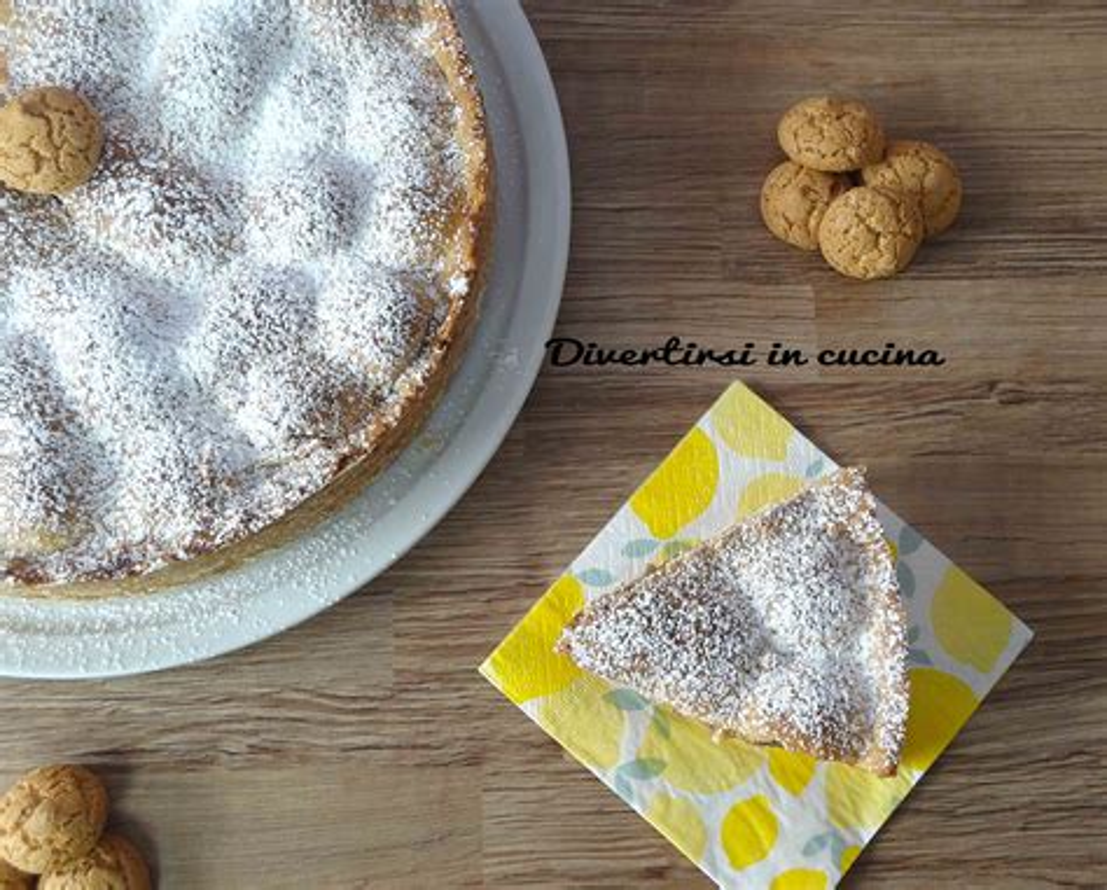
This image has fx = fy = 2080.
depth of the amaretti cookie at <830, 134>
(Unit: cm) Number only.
67.0
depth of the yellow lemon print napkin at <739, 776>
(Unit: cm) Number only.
65.2
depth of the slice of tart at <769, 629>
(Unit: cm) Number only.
64.0
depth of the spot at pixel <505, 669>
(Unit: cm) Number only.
65.2
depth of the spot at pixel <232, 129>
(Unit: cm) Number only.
61.4
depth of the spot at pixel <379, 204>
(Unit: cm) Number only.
61.1
